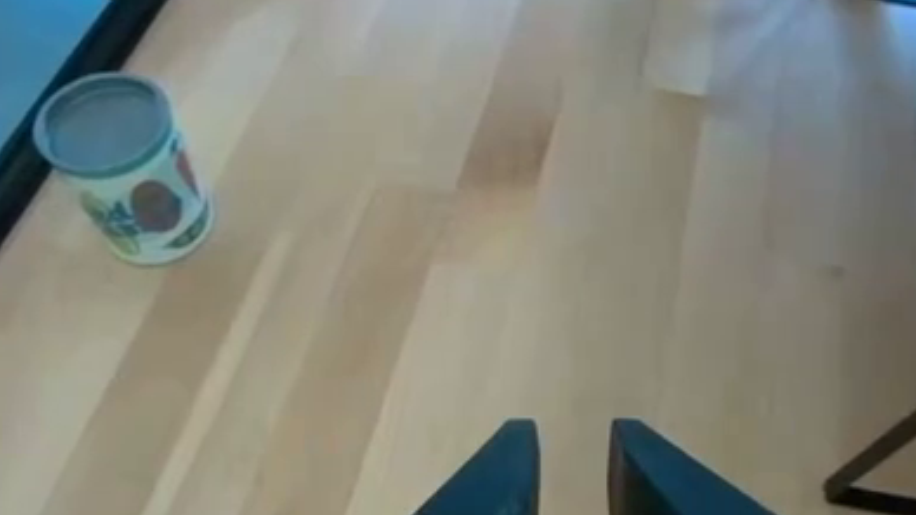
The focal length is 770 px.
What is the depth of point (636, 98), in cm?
51.6
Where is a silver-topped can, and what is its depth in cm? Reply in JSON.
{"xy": [107, 135], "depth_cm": 37.9}
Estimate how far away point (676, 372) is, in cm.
41.6
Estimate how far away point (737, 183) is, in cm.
48.3
